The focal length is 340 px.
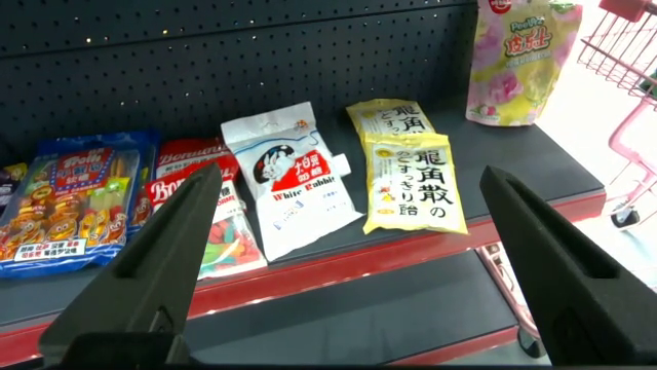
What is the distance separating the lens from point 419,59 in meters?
0.591

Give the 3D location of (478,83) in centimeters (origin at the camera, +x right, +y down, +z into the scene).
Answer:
(25.8, -18.6, 57.1)

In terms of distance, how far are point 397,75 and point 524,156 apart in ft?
0.833

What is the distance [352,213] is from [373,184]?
5.6 cm

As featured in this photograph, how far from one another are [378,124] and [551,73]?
0.301m

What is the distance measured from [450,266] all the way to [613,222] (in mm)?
675

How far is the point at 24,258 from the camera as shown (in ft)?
1.265

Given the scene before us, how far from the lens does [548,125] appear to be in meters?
0.664

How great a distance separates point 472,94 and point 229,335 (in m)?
0.695

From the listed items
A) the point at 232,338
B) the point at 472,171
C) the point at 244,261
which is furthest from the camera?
the point at 232,338

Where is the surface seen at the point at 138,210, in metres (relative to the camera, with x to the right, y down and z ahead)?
(-0.255, 0.024, 0.450)

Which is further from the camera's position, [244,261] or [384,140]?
[384,140]

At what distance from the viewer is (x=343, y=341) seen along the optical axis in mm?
736

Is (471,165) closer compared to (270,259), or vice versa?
(270,259)

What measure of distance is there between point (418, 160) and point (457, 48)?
9.72 inches

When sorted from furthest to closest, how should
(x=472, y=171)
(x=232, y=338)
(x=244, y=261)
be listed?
1. (x=232, y=338)
2. (x=472, y=171)
3. (x=244, y=261)

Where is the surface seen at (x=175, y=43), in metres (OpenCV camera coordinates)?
(-0.216, -0.211, 0.472)

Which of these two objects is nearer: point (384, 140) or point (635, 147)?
point (384, 140)

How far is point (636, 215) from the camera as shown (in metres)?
1.027

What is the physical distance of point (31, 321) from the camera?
1.205 ft

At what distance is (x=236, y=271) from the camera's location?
15.95 inches

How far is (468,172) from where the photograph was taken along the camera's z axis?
52.3cm

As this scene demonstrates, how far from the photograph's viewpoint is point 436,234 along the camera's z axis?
44.1cm
